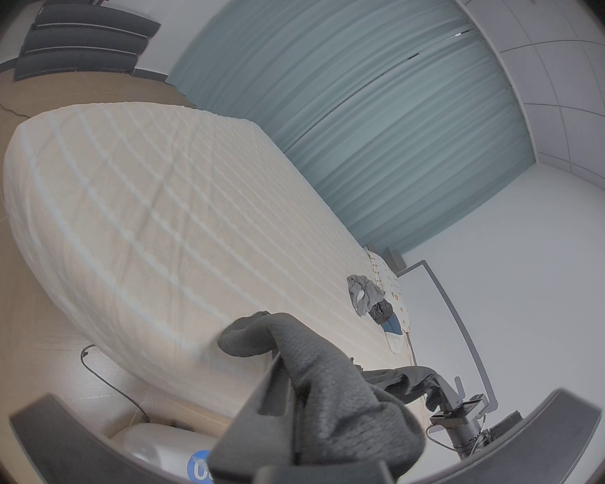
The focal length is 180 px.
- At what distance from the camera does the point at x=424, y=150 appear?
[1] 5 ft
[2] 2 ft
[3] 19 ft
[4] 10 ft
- [1] 5 ft
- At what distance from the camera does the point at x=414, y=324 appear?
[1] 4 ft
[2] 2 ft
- [1] 4 ft
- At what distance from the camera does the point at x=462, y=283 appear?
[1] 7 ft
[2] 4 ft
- [2] 4 ft
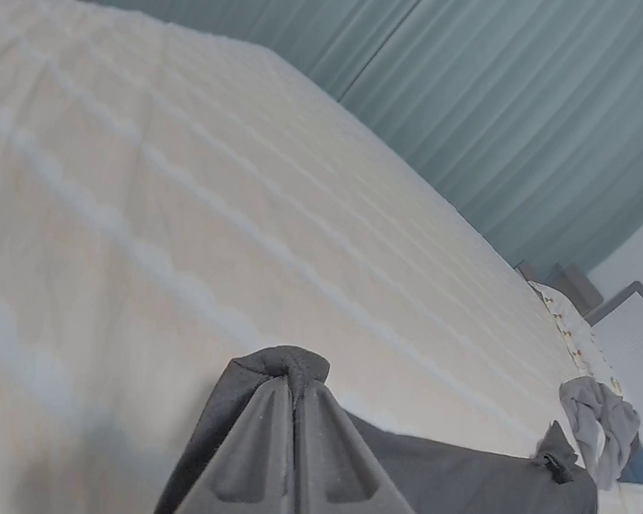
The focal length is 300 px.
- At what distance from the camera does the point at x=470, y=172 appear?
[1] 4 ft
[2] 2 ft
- [1] 4 ft
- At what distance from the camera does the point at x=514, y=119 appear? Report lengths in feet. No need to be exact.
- 4 ft
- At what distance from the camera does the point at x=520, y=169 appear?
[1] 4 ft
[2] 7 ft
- [1] 4 ft
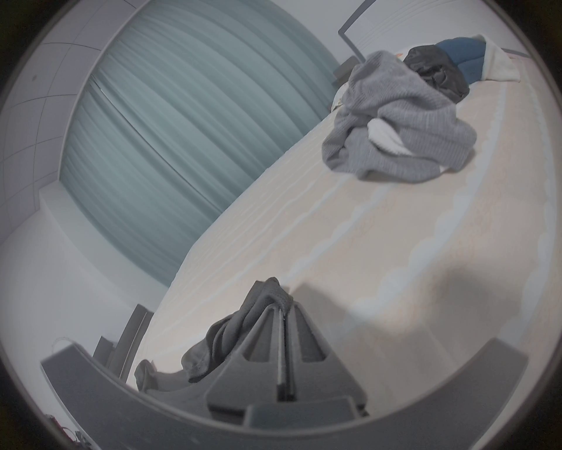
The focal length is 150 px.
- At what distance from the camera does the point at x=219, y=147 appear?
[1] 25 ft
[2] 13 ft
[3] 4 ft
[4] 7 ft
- [3] 4 ft
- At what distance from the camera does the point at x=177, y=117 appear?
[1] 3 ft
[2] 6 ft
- [1] 3 ft
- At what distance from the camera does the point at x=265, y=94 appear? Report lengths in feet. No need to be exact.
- 3 ft
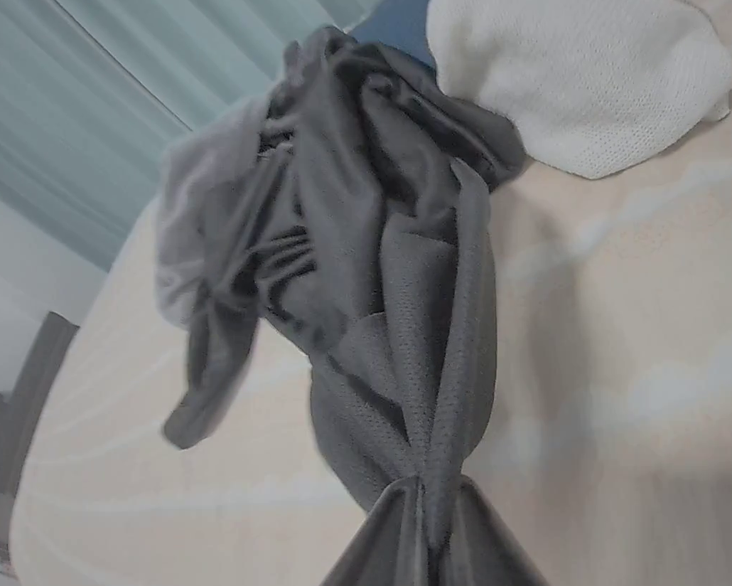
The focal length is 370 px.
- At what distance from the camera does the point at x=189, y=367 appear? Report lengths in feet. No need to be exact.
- 1 ft
